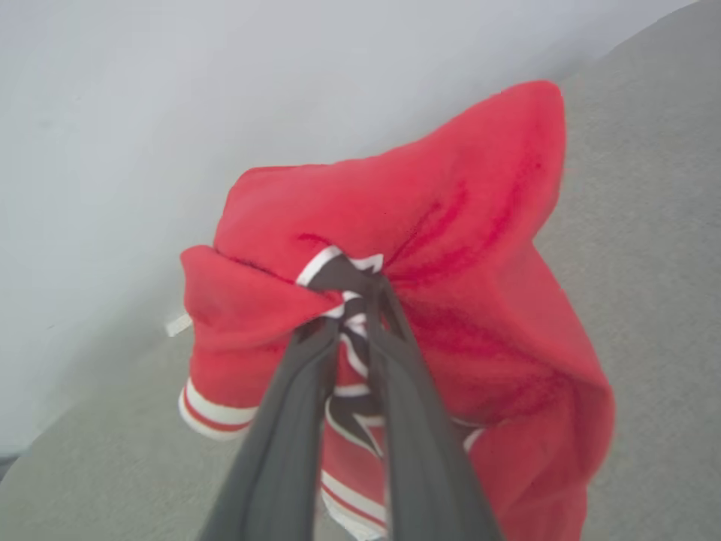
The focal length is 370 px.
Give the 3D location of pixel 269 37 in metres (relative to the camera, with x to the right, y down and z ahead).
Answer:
(-0.088, -0.226, 0.343)

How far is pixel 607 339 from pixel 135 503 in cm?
39.3

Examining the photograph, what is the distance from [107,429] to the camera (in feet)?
1.08

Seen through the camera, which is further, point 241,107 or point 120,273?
point 120,273

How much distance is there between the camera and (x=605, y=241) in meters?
0.32

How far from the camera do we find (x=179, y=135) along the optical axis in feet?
1.23

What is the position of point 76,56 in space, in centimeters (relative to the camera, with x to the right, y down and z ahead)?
(-23.3, -17.5, 28.5)

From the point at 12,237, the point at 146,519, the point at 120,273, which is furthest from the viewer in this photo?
the point at 120,273

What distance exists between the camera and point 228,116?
1.260 feet

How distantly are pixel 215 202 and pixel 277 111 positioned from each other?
5.49 inches

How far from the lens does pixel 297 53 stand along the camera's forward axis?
0.37 m

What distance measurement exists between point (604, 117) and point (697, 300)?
23.1 cm

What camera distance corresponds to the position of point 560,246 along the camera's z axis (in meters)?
0.32

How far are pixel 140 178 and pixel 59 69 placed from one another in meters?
0.12

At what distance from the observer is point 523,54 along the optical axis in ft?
1.69

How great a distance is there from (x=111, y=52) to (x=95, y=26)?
2.2 cm

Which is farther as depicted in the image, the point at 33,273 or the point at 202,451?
the point at 33,273

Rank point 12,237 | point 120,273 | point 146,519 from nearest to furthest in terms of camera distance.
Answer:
point 146,519, point 12,237, point 120,273

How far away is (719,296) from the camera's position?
0.28 metres

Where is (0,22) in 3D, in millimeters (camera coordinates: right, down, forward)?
(-264, -182, 246)

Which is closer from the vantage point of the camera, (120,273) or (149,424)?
(149,424)

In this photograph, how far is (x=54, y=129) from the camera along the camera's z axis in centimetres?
31.7

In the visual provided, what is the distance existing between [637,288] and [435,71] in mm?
352
